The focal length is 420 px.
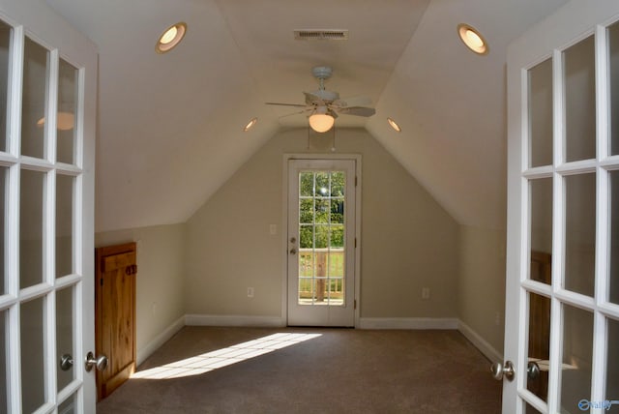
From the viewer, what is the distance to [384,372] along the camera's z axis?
3.66m

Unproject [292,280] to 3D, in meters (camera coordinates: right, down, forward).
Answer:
(-0.20, 0.87, 5.08)

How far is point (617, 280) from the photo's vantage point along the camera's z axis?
101 centimetres

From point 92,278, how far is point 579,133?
1543 millimetres

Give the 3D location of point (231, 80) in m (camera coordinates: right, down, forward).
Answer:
(-0.54, -0.88, 2.95)

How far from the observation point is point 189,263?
5.07m

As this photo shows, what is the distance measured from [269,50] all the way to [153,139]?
0.93 metres

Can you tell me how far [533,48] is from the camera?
1.31 metres

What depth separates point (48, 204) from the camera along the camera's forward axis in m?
1.21

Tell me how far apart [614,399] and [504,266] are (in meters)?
2.91

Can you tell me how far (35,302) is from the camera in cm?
116

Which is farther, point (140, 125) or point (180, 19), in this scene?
point (140, 125)

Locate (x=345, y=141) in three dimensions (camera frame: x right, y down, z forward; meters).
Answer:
(0.43, -0.78, 5.05)

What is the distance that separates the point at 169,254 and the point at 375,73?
2846 mm

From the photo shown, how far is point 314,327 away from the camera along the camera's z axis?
5066 millimetres

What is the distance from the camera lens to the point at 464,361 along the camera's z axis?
12.9 ft

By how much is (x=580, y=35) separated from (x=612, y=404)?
3.04ft

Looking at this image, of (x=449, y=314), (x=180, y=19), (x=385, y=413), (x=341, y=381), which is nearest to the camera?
(x=180, y=19)

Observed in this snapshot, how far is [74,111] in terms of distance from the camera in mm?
1317

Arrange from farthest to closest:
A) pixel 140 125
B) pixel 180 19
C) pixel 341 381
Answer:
pixel 341 381
pixel 140 125
pixel 180 19

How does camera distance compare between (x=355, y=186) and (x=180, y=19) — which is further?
(x=355, y=186)

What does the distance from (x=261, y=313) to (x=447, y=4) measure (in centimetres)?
403

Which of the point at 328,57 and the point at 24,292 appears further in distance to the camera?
the point at 328,57
